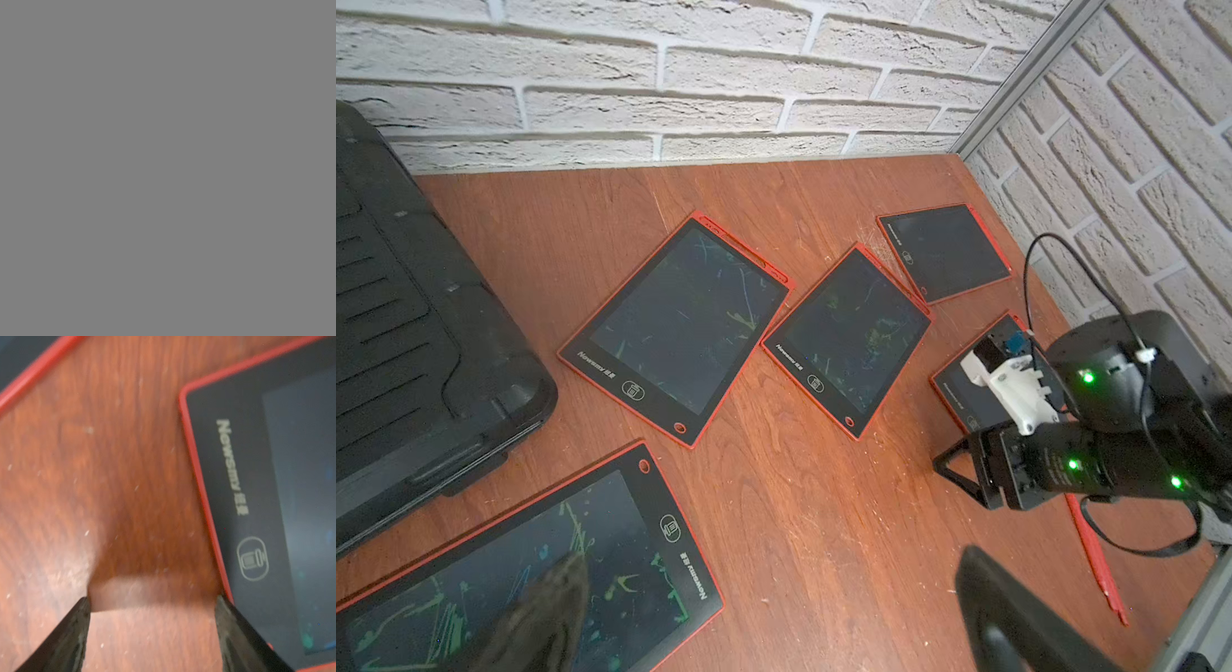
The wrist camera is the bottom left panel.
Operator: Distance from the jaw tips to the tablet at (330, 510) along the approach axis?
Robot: 1.2 cm more.
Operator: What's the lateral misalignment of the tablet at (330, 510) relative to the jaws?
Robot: 7.8 cm right, approximately.
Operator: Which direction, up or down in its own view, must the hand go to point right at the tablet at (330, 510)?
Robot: Should be up.
